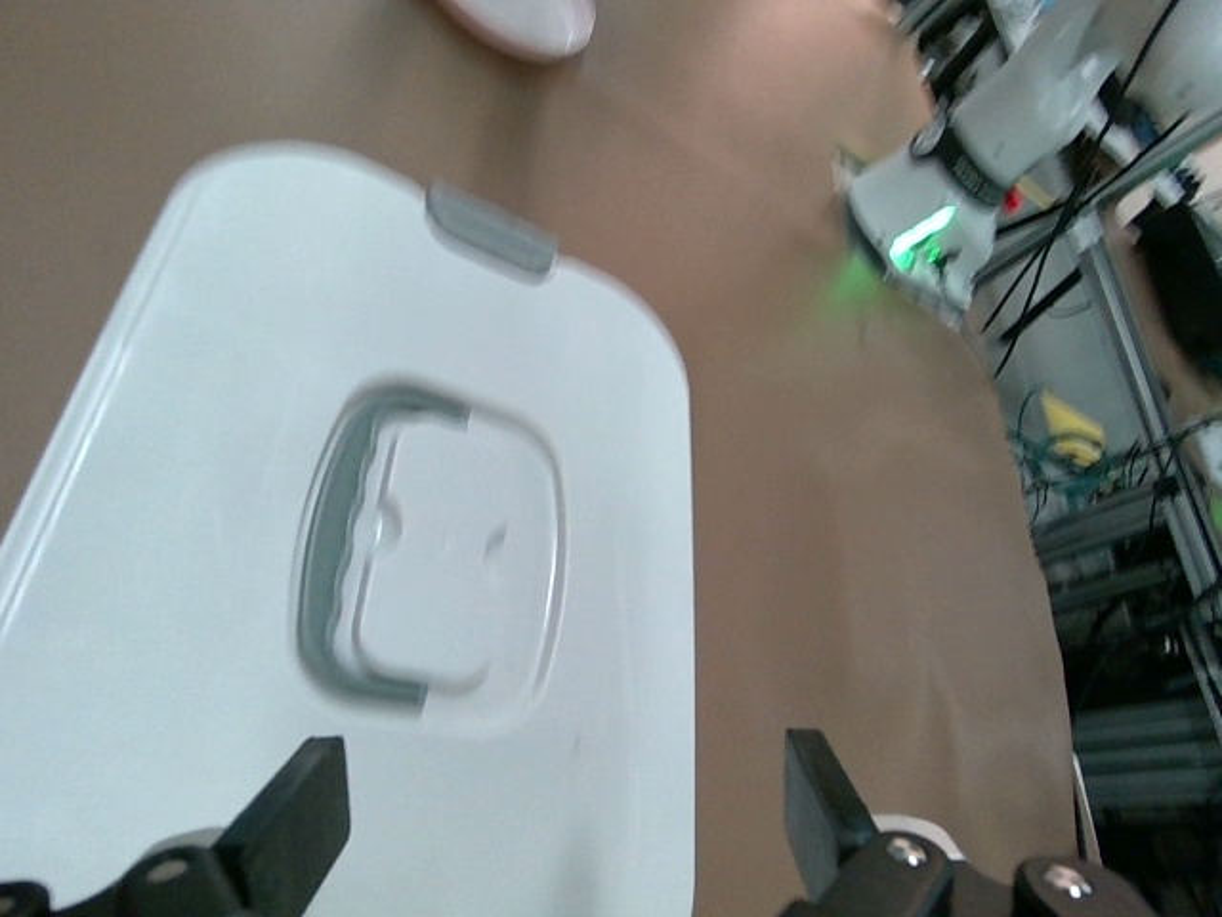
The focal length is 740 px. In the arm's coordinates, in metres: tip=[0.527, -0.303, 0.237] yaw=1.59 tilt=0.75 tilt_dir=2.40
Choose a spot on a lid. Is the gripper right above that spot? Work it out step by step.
Lid: at (230, 574)
Spot straight below the gripper: (424, 768)
Error right in the image ≈ -0.068 m
Error up in the image ≈ 0.055 m
Image right, in the arm's axes = (cos(yaw), sin(yaw)) = (cos(1.59), sin(1.59)) = (-0.019, 1.000)
Image up, in the arm's axes = (-sin(yaw), cos(yaw)) = (-1.000, -0.019)
Move = error right · image right + error up · image up = -0.068 · (-0.019, 1.000) + 0.055 · (-1.000, -0.019) = (-0.054, -0.069) m
New position = tip + move = (0.527, -0.303) + (-0.054, -0.069) = (0.473, -0.372) m
Distance to move = √((-0.054)² + (-0.069)²) = 0.088 m
Lined up (within 0.02 m)? 0.088 ≥ 0.02, so no
